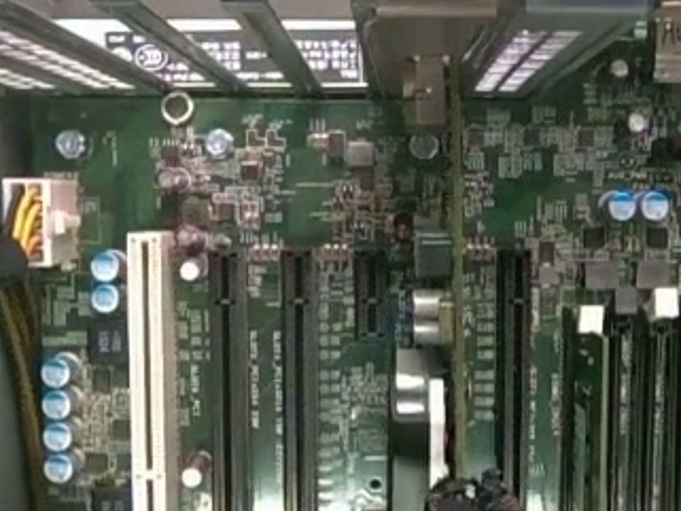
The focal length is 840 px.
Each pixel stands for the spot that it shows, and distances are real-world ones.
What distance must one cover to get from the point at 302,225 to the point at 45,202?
0.068 m

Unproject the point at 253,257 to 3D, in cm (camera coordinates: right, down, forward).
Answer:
(-2.4, 0.1, 24.4)

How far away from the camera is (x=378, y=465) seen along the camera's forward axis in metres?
0.245

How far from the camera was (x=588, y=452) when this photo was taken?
23.7 centimetres

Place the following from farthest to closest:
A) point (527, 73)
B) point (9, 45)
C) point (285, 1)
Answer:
1. point (527, 73)
2. point (9, 45)
3. point (285, 1)

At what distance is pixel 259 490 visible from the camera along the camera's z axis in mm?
247

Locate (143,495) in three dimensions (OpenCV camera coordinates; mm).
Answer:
(-54, 66, 236)

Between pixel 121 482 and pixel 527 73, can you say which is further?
pixel 121 482

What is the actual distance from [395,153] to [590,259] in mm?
64

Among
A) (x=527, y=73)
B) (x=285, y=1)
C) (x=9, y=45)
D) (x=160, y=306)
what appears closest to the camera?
(x=285, y=1)

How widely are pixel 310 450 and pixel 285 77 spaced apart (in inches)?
4.21

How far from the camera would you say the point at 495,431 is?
0.788ft

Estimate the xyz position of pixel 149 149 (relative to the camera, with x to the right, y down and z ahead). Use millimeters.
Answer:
(-54, -30, 245)

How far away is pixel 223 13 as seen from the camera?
0.486 feet

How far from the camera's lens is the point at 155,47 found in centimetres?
17.9

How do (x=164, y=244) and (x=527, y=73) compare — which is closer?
(x=527, y=73)

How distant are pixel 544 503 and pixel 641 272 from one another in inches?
2.91

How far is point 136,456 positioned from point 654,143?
170mm

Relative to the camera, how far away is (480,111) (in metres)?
0.238

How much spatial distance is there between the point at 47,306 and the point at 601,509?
17.1 centimetres

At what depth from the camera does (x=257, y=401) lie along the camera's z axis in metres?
0.246

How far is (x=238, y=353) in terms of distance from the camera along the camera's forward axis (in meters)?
0.245

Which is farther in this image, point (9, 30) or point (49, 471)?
point (49, 471)
